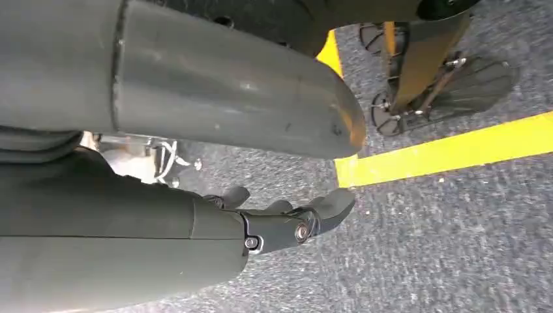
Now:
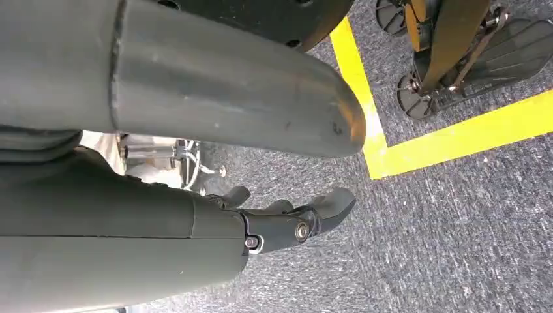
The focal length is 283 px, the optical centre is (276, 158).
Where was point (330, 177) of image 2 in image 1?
[301, 181]
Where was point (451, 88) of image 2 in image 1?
[418, 112]
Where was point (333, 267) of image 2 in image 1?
[296, 267]
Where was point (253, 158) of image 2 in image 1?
[229, 155]
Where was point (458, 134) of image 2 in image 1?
[420, 154]
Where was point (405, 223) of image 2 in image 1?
[366, 231]
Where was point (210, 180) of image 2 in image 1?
[185, 172]
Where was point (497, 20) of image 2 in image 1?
[455, 62]
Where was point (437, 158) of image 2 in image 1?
[400, 174]
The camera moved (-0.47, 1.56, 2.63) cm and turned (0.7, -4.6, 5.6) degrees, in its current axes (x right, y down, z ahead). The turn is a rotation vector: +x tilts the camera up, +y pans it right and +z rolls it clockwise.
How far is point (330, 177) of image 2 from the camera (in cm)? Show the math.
Match in image 1: (301, 181)
Lens distortion: small
Corrected for the turn = (301, 181) rotated by (-0.7, 4.6, -5.6) degrees = (326, 181)
Shift in x = 326 − 330 = -4 px, too small to triangulate
Depth ≈ 88.1 cm
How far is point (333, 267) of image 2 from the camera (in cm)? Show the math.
Match in image 1: (296, 267)
Lens distortion: small
Corrected for the turn = (296, 267) rotated by (-0.7, 4.6, -5.6) degrees = (330, 269)
Shift in x = 330 − 333 = -3 px, too small to triangulate
Depth ≈ 87.2 cm
